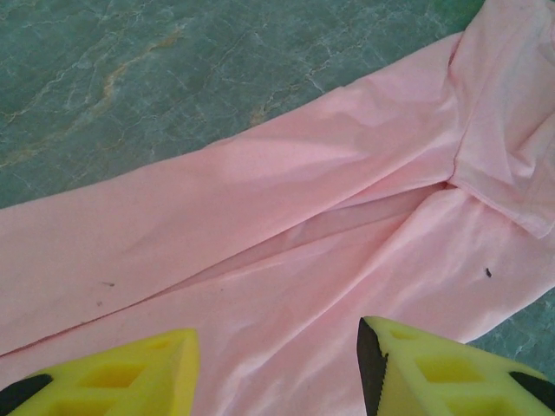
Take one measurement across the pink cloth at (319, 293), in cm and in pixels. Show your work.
Physical size ≈ 19.0 cm
Edge pixels: (248, 130), (361, 390)
Size in the image = √((361 − 248)² + (390 − 130)²) = 283 px
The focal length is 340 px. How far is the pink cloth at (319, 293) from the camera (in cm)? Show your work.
Depth = focal length × physical size / size in the image = 340 × 19.0 / 283 = 22.8 cm
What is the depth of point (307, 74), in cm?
28.2
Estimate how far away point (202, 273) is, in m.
0.223
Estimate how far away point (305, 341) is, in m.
0.214
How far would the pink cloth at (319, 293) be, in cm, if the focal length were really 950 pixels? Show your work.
Depth = focal length × physical size / size in the image = 950 × 19.0 / 283 = 63.8 cm
